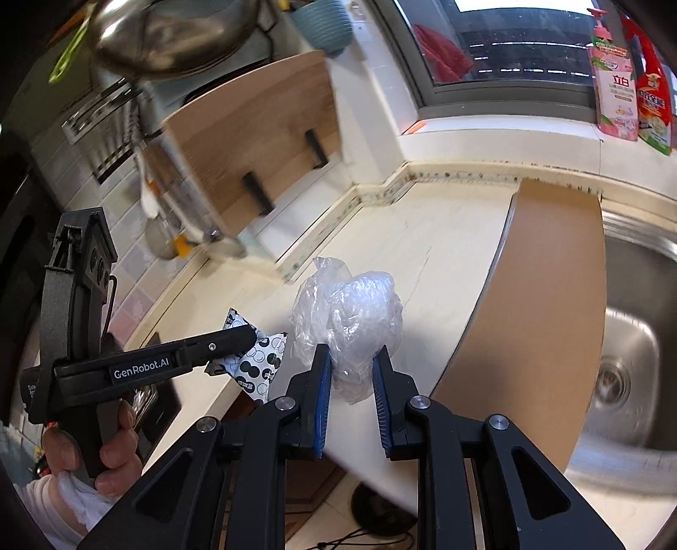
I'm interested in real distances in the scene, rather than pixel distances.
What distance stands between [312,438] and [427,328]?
0.26 m

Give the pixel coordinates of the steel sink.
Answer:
[626,360]

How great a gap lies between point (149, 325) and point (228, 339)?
0.84m

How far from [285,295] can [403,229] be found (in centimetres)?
24.4

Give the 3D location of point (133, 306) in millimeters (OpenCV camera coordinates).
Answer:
(-786, 56, 718)

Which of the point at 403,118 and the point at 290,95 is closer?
the point at 290,95

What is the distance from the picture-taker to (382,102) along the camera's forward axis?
1.504 feet

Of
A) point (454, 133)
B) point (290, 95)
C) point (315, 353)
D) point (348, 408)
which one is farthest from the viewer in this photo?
point (454, 133)

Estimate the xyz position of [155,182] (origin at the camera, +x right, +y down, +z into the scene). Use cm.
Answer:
(-43.2, -24.7, 43.1)

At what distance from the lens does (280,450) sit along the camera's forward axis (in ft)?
0.22

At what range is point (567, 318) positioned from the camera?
0.21 meters

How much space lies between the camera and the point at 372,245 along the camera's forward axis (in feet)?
1.49

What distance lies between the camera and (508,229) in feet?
1.08

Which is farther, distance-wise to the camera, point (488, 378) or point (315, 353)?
point (488, 378)

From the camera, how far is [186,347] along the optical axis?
0.509ft

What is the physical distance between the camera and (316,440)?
6.9 cm

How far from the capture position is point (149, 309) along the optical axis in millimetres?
768

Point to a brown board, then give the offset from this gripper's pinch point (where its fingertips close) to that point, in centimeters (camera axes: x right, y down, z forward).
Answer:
(550, 296), offset (24.0, -3.1, 11.1)

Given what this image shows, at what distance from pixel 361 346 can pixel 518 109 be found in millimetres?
610

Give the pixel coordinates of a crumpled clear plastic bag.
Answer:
(351, 309)
